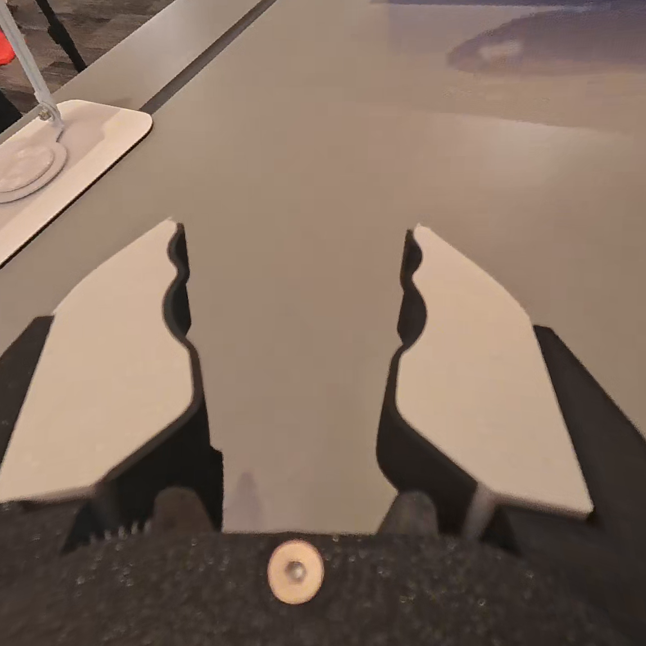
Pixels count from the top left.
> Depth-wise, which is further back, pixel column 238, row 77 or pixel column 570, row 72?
pixel column 238, row 77
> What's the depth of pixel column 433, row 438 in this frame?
7.2 centimeters
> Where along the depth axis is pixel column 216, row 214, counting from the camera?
33.0 centimeters
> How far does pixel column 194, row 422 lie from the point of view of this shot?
7.3 centimeters
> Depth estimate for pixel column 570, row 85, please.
33.3 centimeters
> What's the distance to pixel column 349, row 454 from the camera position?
22.5 centimeters
